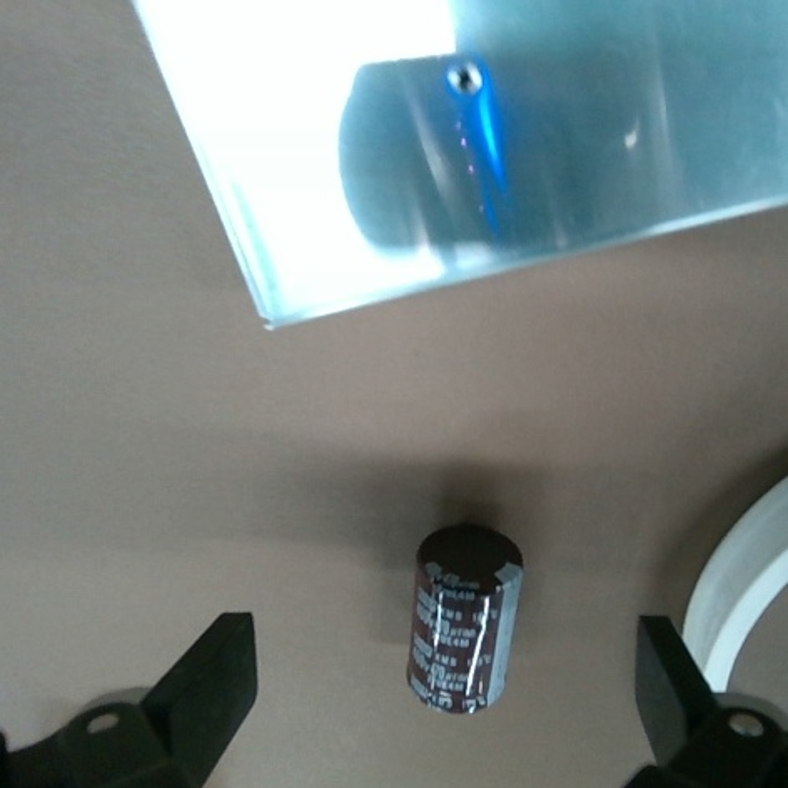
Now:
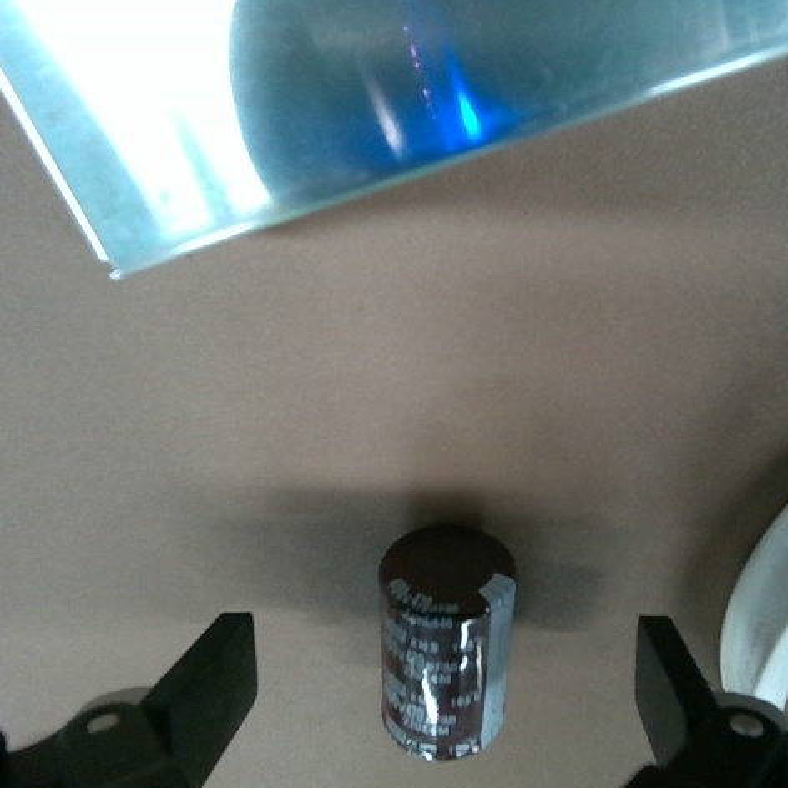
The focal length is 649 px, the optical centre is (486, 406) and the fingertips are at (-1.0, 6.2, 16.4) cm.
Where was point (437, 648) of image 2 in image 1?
[460, 616]
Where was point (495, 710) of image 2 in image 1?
[499, 674]
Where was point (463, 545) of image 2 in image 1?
[483, 541]
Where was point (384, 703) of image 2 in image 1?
[411, 663]
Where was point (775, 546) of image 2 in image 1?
[728, 552]
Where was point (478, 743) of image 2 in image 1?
[485, 700]
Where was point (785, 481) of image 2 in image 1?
[742, 498]
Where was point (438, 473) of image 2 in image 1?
[465, 472]
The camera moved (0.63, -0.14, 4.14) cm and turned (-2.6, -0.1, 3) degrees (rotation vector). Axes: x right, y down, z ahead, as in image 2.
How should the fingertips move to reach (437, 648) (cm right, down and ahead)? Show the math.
Same point in image 1: (460, 616)
Lens distortion: small
Without the rotation = (460, 616) rotated by (2.6, 0.1, -3) degrees = (472, 585)
Disparity in y = 585 - 648 = -63 px
Pixels from centre = 585 - 406 = 179 px
Depth = (focal length * move down - pixels from centre * move ahead) / disparity = (649 * (-0.14) - 179 * 4.14) / (-63) = (-90.86 - 741.06) / (-63) = -831.92 / (-63) = 13.2 cm
Right of the camera = (x - centre x) * depth / focal length = (437 - 486) * 13.2 / 649 = -1.0 cm
Down from the camera = (y - centre y) * depth / focal length = (648 - 406) * 13.2 / 649 = 4.9 cm
Offset = (right, down, depth) - fingertips = (-1.0, 4.9, 13.2) - (-1.0, 6.2, 16.4) = (0.0, -1.3, -3.2) cm
Would the fingertips close on that exact spot? maybe
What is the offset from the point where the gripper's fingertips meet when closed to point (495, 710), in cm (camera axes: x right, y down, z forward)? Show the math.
Same point in image 1: (499, 674)
Lens distortion: small
Without the rotation = (499, 674) rotated by (2.6, 0.1, -3) degrees = (513, 639)
Disparity in y = 639 - 710 = -71 px
Pixels from centre = 639 - 406 = 233 px
Depth = (focal length * move down - pixels from centre * move ahead) / disparity = (649 * (-0.14) - 233 * 4.14) / (-71) = (-90.86 - 964.62) / (-71) = -1055.48 / (-71) = 14.9 cm
Right of the camera = (x - centre x) * depth / focal length = (495 - 486) * 14.9 / 649 = 0.2 cm
Down from the camera = (y - centre y) * depth / focal length = (710 - 406) * 14.9 / 649 = 7.0 cm
Offset = (right, down, depth) - fingertips = (0.2, 7.0, 14.9) - (-1.0, 6.2, 16.4) = (1.2, 0.8, -1.5) cm
Would the fingertips close on that exact spot? yes
